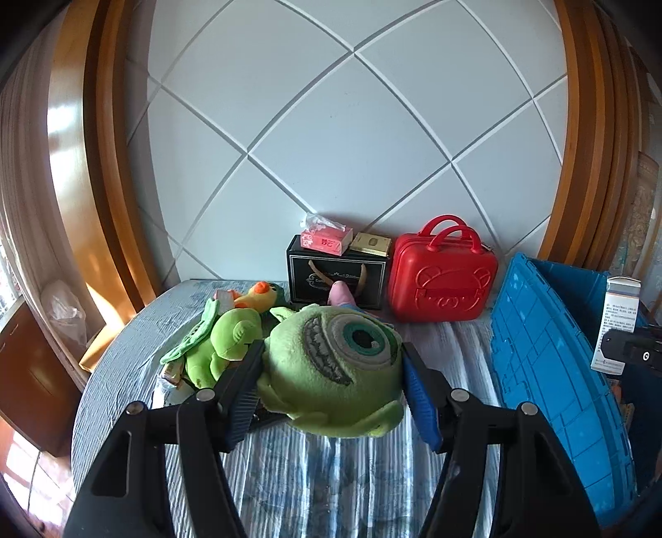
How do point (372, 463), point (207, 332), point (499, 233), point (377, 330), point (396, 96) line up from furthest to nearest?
point (499, 233), point (396, 96), point (207, 332), point (372, 463), point (377, 330)

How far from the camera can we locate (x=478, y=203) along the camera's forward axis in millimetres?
696

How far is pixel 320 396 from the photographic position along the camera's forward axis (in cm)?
8.7

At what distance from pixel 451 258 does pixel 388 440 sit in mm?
443

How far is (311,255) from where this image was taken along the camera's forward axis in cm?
67.6

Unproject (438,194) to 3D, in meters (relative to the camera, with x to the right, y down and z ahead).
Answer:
(0.328, -0.263, 0.693)

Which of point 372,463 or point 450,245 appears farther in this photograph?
point 450,245

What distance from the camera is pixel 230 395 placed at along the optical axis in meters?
0.08

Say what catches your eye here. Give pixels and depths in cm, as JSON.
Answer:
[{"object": "red toy suitcase", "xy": [445, 277], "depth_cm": 59.9}, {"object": "green frog plush", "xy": [224, 344], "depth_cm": 44.5}, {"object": "black gift box", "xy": [337, 273], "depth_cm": 69.3}, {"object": "green one-eyed plush toy", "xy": [335, 368], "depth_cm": 9.2}, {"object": "pink tissue pack", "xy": [327, 238], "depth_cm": 63.6}, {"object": "orange-beaked duck plush", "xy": [257, 296], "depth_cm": 66.6}]

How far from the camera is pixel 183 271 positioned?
2.877 ft

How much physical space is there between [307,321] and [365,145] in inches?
25.87

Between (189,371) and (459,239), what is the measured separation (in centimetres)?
74.3

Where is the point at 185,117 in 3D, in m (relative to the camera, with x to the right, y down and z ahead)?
(-0.439, -0.495, 0.560)

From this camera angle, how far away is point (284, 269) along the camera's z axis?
0.86m

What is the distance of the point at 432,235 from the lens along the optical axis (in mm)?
643

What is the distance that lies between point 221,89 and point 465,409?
825 millimetres

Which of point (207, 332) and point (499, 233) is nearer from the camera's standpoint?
point (207, 332)

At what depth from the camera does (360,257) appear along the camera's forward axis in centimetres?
66.4
